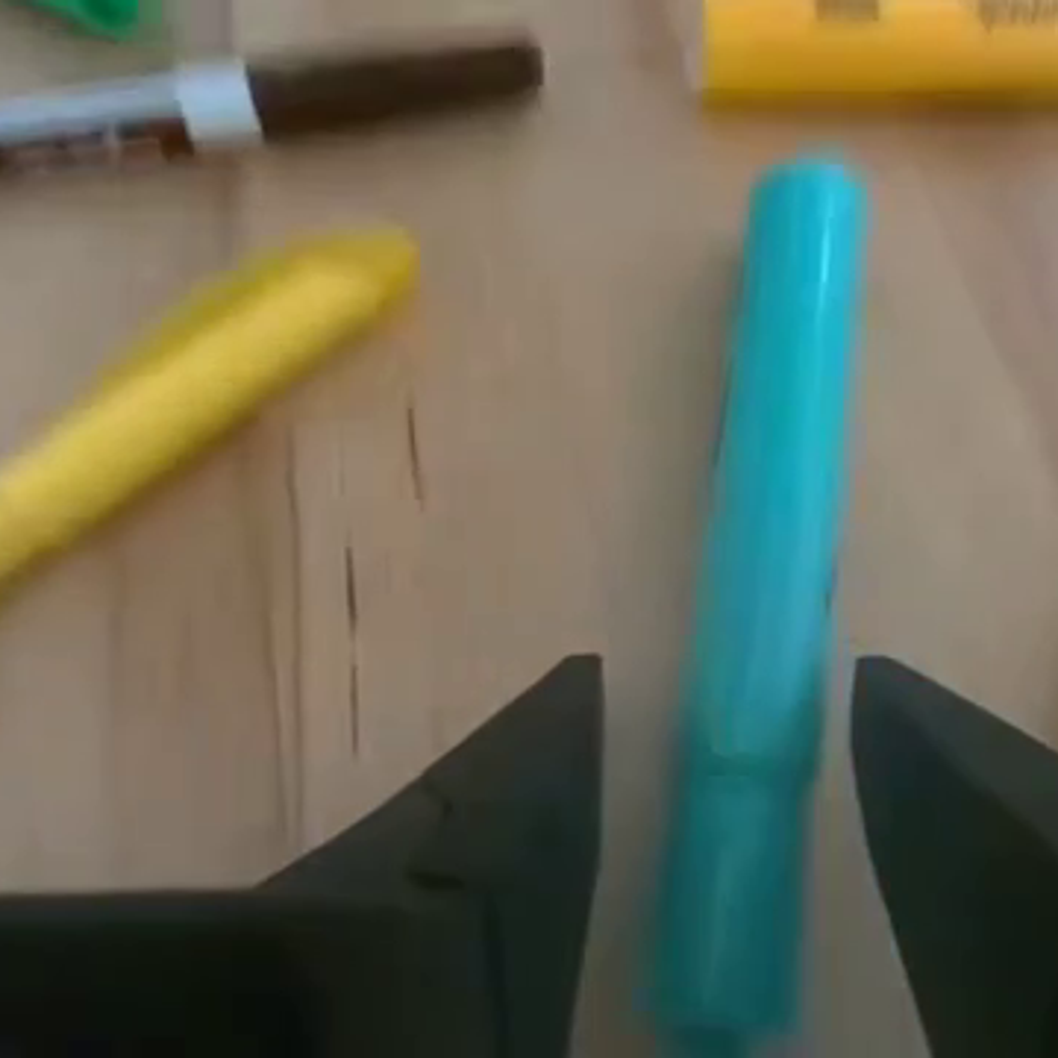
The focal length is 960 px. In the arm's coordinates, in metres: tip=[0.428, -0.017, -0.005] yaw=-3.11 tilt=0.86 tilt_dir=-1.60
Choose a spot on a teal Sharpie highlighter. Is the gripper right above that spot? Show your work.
Teal Sharpie highlighter: pixel (730, 906)
Where the gripper would land: (737, 695)
Offset right in the image ≈ -0.002 m
Offset up in the image ≈ -0.023 m
Image right, in the arm's axes = (cos(yaw), sin(yaw)) = (cos(-3.11), sin(-3.11)) = (-1.000, -0.032)
Image up, in the arm's axes = (-sin(yaw), cos(yaw)) = (0.032, -1.000)
Move = offset right × image right + offset up × image up = -0.002 × (-1.000, -0.032) + (-0.023) × (0.032, -1.000) = (0.001, 0.023) m
Target = tip + move = (0.428, -0.017) + (0.001, 0.023) = (0.429, 0.006) m
Length of the move = √(0.001² + 0.023²) = 0.023 m
Lined up (within 0.02 m)? 0.023 ≥ 0.02, so no
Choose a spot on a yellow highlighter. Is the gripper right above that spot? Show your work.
Yellow highlighter: pixel (254, 333)
Where the gripper would land: (737, 695)
Offset right in the image ≈ -0.063 m
Offset up in the image ≈ 0.049 m
Image right, in the arm's axes = (cos(yaw), sin(yaw)) = (cos(-3.11), sin(-3.11)) = (-1.000, -0.032)
Image up, in the arm's axes = (-sin(yaw), cos(yaw)) = (0.032, -1.000)
Move = offset right × image right + offset up × image up = -0.063 × (-1.000, -0.032) + 0.049 × (0.032, -1.000) = (0.065, -0.047) m
Target = tip + move = (0.428, -0.017) + (0.065, -0.047) = (0.493, -0.064) m
Length of the move = √(0.065² + (-0.047)²) = 0.080 m
Lined up (within 0.02 m)? 0.080 ≥ 0.02, so no
